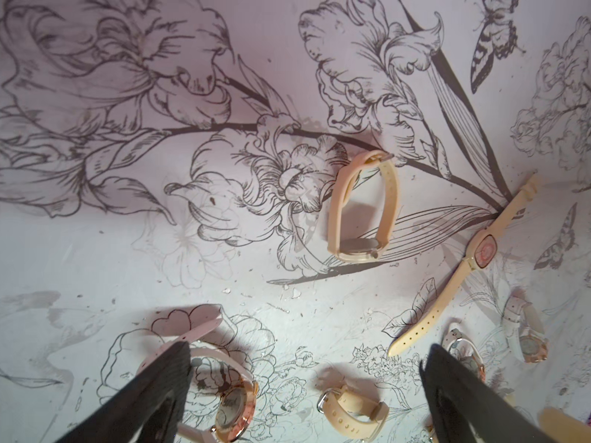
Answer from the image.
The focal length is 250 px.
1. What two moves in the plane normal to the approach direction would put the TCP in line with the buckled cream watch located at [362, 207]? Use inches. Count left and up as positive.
-1.5, 0.4
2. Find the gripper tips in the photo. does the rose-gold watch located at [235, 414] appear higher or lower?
Lower.
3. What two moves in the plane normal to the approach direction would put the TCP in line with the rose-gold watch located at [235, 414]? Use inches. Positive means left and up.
1.8, -3.2
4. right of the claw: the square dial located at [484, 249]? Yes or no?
Yes.
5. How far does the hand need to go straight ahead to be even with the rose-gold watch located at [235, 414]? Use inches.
0.9
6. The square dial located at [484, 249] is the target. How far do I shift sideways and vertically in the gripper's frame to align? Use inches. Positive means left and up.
-6.6, -1.7
